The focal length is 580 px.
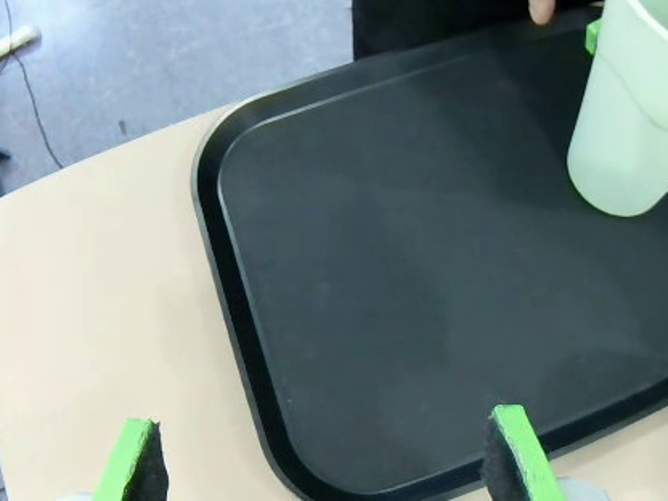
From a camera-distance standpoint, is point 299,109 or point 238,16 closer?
point 299,109

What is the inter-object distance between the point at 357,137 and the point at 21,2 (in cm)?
179.7

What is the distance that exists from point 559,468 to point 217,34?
57.32 inches

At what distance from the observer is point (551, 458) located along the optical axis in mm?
282

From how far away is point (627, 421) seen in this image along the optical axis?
0.923 ft

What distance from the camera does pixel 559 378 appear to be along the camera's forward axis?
306 mm

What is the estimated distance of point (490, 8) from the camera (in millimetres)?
467

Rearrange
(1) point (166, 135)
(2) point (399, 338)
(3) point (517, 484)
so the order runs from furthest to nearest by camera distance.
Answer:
(1) point (166, 135)
(2) point (399, 338)
(3) point (517, 484)

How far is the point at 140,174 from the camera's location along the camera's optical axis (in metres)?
0.372

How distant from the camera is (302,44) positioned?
1.452 metres

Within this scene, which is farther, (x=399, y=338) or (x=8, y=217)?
(x=8, y=217)

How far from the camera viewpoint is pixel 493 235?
335 millimetres

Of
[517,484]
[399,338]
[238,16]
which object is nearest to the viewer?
[517,484]

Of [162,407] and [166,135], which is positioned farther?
[166,135]

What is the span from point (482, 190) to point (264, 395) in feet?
0.578

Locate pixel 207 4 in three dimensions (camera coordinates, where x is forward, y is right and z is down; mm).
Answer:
(1522, -354, -700)

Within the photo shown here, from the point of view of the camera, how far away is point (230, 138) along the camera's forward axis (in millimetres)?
365

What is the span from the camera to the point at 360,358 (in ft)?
1.048

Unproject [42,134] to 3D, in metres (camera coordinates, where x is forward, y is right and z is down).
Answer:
(1.451, -0.804, -0.327)

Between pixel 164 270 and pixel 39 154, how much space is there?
1.316 meters

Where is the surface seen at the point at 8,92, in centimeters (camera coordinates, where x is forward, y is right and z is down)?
(150.9, -96.9, -48.0)

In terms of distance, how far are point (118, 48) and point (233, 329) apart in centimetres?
145.0

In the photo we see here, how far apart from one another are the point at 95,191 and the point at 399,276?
0.210m
